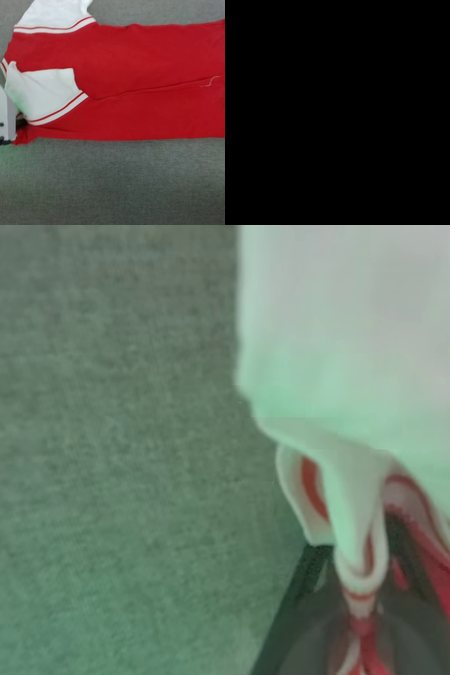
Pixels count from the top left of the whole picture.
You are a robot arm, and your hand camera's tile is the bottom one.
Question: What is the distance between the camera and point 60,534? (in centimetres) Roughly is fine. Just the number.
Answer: 10

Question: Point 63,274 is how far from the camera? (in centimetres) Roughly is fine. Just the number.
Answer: 9

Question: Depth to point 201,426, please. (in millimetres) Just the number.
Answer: 93

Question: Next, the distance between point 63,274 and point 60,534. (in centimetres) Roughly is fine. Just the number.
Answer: 5

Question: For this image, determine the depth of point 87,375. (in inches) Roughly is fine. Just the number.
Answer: 4

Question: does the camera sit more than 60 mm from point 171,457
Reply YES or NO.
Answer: YES

